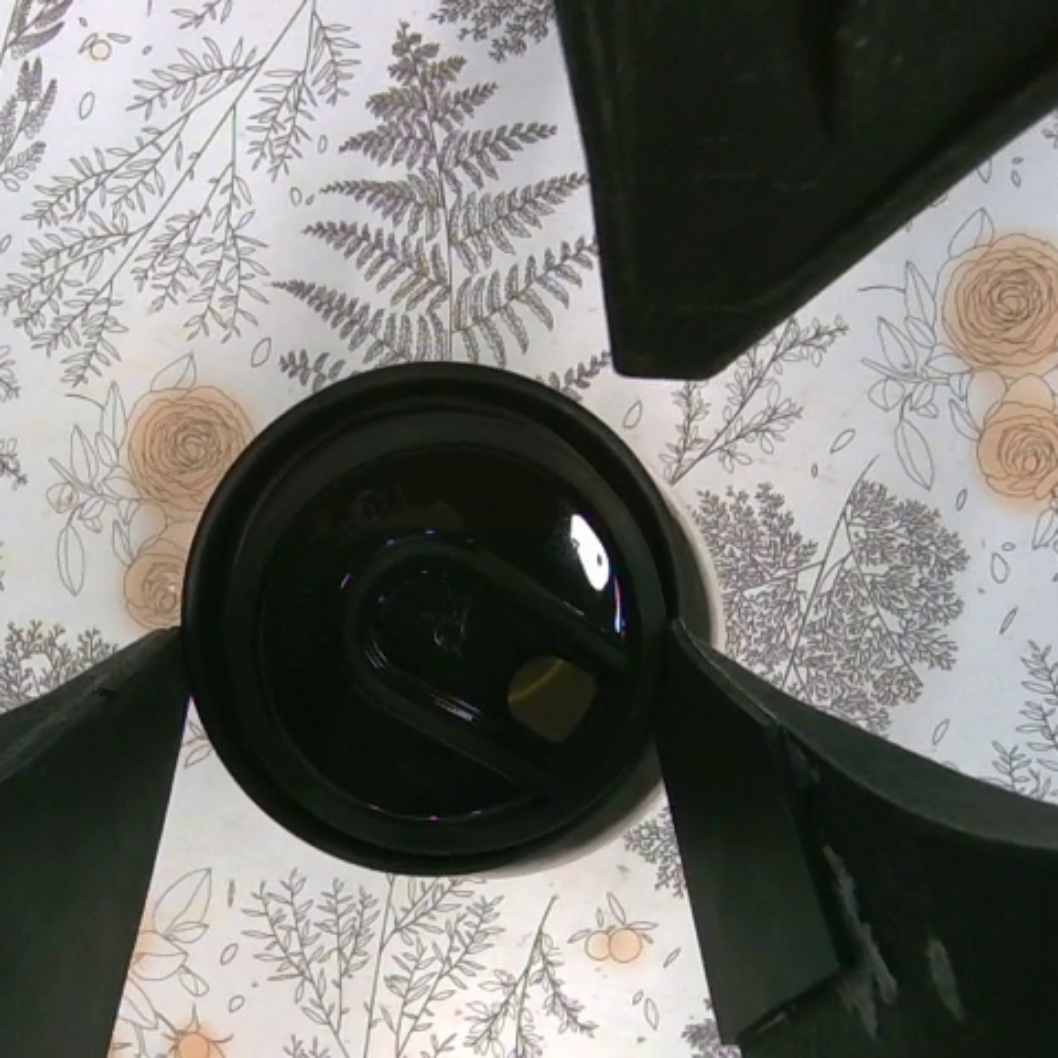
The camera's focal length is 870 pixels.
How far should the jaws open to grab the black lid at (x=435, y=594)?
3 inches
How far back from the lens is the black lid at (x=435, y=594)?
5 inches
